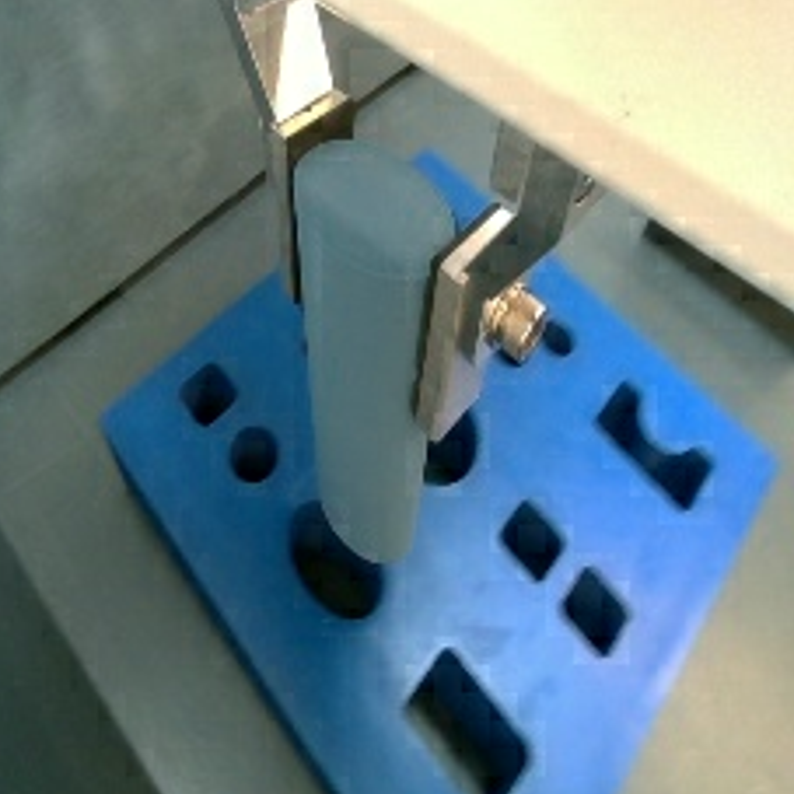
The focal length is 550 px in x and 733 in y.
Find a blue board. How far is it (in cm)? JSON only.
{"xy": [477, 704], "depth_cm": 22.1}
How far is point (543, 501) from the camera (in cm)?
24.3
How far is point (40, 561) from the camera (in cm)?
27.0
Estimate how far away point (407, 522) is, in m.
0.180
